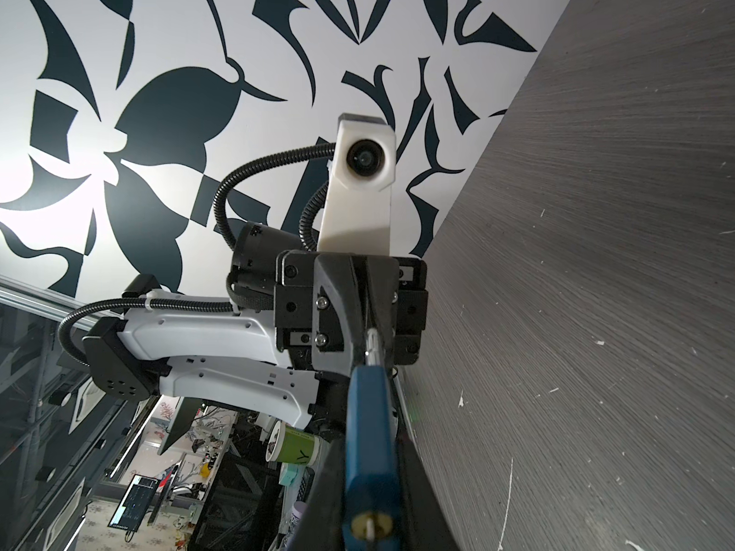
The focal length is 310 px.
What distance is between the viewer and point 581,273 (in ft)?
1.001

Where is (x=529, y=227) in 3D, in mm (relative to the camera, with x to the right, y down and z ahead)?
(210, -57, 396)

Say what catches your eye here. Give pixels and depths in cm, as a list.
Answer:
- brass keyway [370,523]: 6.2 cm

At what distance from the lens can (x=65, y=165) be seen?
1.897ft

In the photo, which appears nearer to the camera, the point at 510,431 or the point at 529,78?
the point at 510,431

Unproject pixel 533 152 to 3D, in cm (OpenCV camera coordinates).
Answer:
(24.3, -16.9, 45.0)

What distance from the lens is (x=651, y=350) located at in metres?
0.228

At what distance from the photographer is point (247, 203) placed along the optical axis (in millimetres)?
644

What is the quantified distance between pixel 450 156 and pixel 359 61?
0.809 ft

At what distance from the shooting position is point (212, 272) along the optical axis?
69.0 cm

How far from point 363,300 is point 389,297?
0.094 ft

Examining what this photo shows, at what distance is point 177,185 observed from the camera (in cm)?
61.4

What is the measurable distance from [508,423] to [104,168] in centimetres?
76.8

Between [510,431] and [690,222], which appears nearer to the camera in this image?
[690,222]

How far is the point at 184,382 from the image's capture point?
0.385m

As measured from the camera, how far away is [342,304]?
0.145m

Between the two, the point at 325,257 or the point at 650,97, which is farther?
the point at 650,97

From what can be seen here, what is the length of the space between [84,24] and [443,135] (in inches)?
24.97
